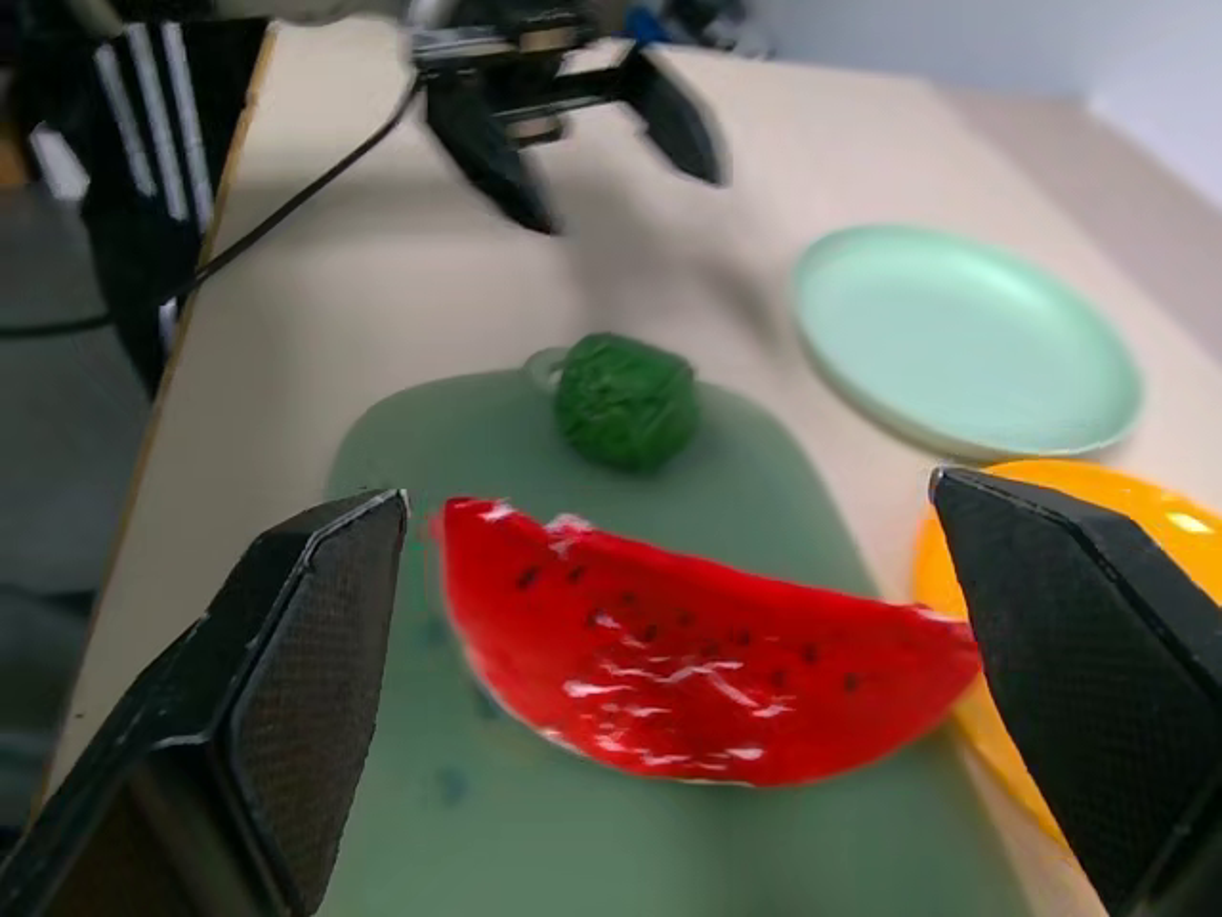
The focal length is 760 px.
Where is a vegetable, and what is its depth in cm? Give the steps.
Location: (625, 398)
Edge pixels: (557, 386), (696, 421)
Apparent span = √((696 − 557)² + (421 − 386)²) = 143 px
Actual span ≈ 5.7 cm
Depth = focal length × actual span ÷ apparent span = 760 × 5.7 ÷ 143 = 30.3 cm
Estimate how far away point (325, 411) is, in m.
0.322
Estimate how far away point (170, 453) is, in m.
0.299
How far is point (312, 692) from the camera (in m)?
0.068
